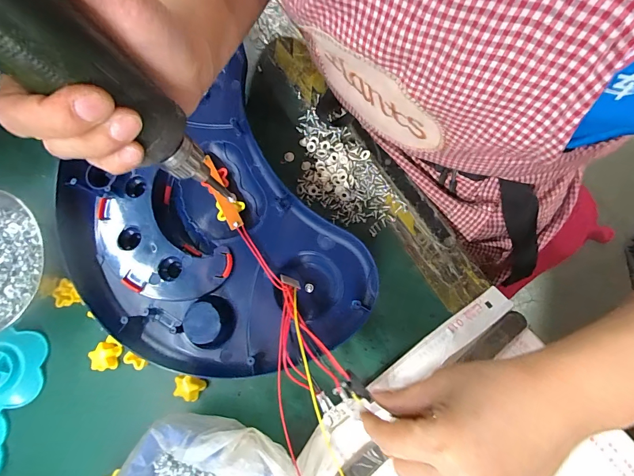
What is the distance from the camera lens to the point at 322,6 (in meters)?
0.185

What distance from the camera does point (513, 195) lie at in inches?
11.94

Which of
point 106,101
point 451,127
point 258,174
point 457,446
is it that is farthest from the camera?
point 258,174

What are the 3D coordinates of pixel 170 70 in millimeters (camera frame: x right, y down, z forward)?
(-79, -90, 181)

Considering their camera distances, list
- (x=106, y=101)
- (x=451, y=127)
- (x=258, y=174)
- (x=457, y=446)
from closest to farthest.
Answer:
(x=106, y=101) < (x=457, y=446) < (x=451, y=127) < (x=258, y=174)

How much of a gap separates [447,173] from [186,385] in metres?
0.303

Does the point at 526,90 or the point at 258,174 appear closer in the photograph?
the point at 526,90

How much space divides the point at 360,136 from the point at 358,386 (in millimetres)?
231

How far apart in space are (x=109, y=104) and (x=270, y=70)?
0.268 meters

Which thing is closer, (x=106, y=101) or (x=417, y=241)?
(x=106, y=101)

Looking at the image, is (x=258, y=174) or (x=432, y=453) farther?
(x=258, y=174)

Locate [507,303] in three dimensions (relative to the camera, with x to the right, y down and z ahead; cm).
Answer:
(15.7, 5.4, 27.8)

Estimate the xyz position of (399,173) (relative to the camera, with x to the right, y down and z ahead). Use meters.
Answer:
(0.080, -0.063, 0.328)

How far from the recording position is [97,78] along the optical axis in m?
0.147

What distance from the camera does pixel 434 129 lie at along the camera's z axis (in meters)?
0.216

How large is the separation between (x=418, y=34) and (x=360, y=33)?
0.036 m

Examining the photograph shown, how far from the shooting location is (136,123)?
6.22 inches

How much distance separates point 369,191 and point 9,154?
41.7 cm

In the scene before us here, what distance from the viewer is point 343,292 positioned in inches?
10.92

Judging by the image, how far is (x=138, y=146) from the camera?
0.554 ft

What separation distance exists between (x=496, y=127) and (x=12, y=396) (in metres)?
0.437

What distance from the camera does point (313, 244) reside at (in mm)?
288

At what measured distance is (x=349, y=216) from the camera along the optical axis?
324 mm
